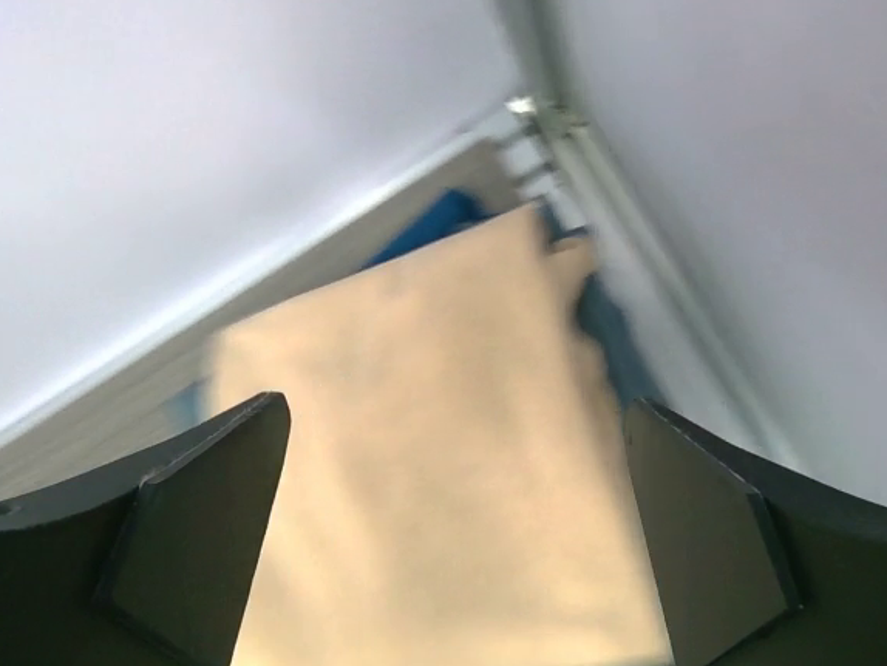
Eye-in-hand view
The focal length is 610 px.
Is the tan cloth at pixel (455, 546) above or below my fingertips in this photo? below
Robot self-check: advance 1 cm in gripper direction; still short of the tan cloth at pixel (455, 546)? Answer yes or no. yes
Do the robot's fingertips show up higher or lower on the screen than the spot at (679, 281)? lower
